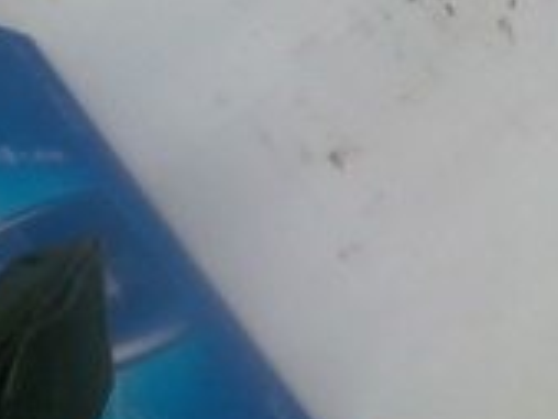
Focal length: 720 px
estimated 3D distance, the spot at [354, 397] to the spot at [546, 400] (mm): 84
depth to the spot at [420, 367] (mm): 317
estimated depth of the spot at [450, 133] (mm): 309
the spot at [420, 367] to the spot at [341, 34] dist (mm): 151
the spot at [312, 252] distance from viewpoint (mm): 321
the spot at [354, 397] camera depth (mm): 323
the spot at [546, 400] camera distance (mm): 310
